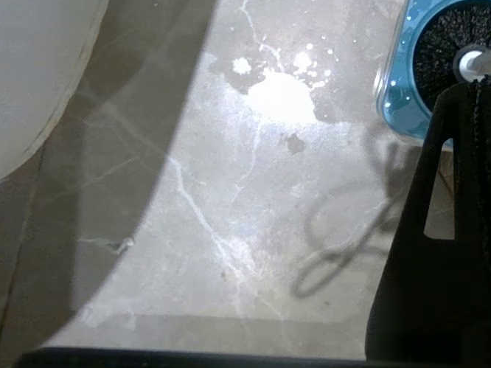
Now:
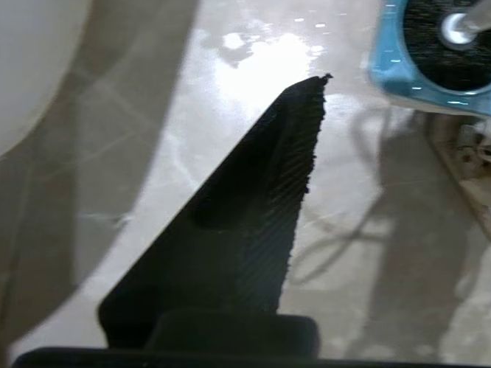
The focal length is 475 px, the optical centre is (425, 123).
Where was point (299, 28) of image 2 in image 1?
[309, 54]
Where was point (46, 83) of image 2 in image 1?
[52, 105]
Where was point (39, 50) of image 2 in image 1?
[46, 73]
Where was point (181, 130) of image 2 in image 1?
[186, 155]
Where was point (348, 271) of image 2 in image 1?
[352, 304]
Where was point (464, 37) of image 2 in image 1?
[480, 76]
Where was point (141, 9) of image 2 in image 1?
[150, 32]
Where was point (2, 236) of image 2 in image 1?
[1, 259]
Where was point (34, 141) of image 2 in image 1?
[37, 163]
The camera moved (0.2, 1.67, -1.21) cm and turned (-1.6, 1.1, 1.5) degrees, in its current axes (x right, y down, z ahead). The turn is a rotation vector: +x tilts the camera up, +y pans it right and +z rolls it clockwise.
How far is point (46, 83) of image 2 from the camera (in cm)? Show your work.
In image 1: (52, 105)
Lens distortion: too large to triangulate
Estimated depth: about 40.1 cm
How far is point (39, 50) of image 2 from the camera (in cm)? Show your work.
In image 1: (46, 73)
Lens distortion: too large to triangulate
Estimated depth: about 38.0 cm
